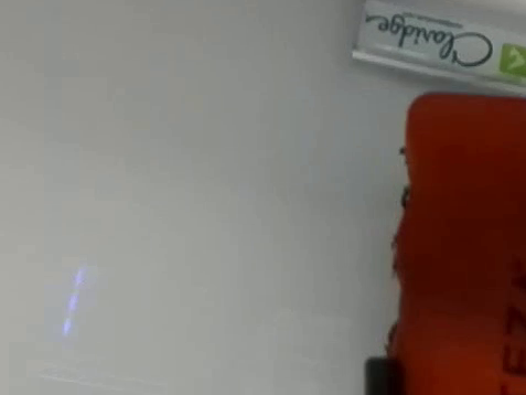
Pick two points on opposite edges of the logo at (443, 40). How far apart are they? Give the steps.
Real size ≈ 3.6 cm
Endpoints: (366, 17), (492, 55)
Size in the image = √((492 - 366)² + (55 - 17)²) = 132 px
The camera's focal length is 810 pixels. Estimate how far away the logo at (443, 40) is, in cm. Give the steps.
Distance from the camera = focal length · real size / size in the image = 810 · 3.6 / 132 = 22.1 cm
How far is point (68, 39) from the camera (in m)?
0.231
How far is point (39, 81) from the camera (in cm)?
23.2
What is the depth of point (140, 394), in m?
0.249
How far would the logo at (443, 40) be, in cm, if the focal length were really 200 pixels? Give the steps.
Distance from the camera = focal length · real size / size in the image = 200 · 3.6 / 132 = 5.5 cm
